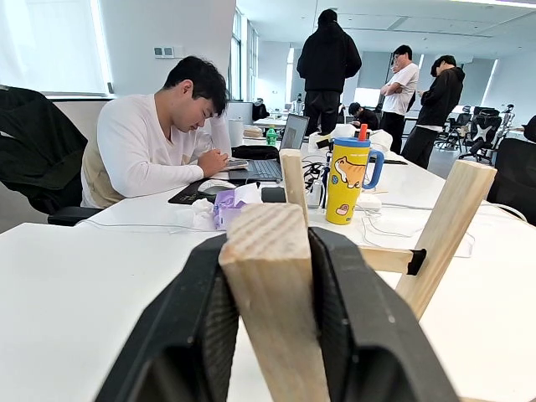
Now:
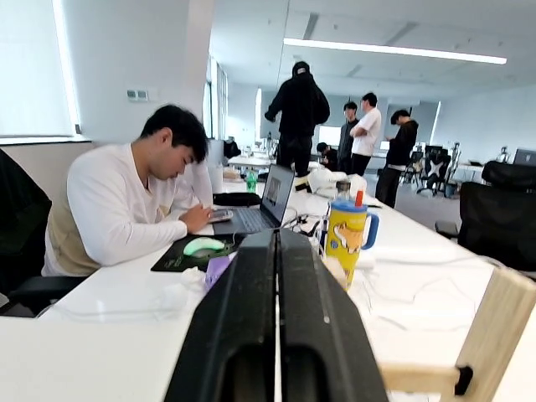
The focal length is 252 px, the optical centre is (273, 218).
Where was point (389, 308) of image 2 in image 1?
[384, 239]
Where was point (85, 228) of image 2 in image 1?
[111, 162]
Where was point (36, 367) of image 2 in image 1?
[65, 256]
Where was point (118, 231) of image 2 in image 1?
[139, 166]
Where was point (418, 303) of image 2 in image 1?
[415, 238]
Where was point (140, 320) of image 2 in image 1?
[153, 233]
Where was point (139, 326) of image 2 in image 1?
[152, 236]
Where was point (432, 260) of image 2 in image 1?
hidden
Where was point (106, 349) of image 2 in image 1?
[123, 249]
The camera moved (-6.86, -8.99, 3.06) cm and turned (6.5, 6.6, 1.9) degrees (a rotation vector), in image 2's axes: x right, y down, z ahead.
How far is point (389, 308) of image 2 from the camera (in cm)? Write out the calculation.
In image 1: (384, 239)
Lens distortion: small
Corrected for the turn = (384, 239) rotated by (-6.5, -6.6, -1.9) degrees = (353, 264)
Parallax in y = 264 − 308 = -44 px
Pixels from centre = 264 − 218 = 46 px
Depth = (focal length × move down − pixels from centre × move ahead) ÷ parallax = (252 × (-8.99) − 46 × 3.06) ÷ (-44) = (-2265.48 − 140.76) ÷ (-44) = -2406.24 ÷ (-44) = 54.7 cm
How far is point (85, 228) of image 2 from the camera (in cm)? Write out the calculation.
In image 1: (111, 162)
Lens distortion: small
Corrected for the turn = (111, 162) rotated by (-6.5, -6.6, -1.9) degrees = (69, 194)
Parallax in y = 194 − 228 = -34 px
Pixels from centre = 194 − 218 = -24 px
Depth = (focal length × move down − pixels from centre × move ahead) ÷ parallax = (252 × (-8.99) − (-24) × 3.06) ÷ (-34) = (-2265.48 − (-73.44)) ÷ (-34) = -2192.04 ÷ (-34) = 64.5 cm
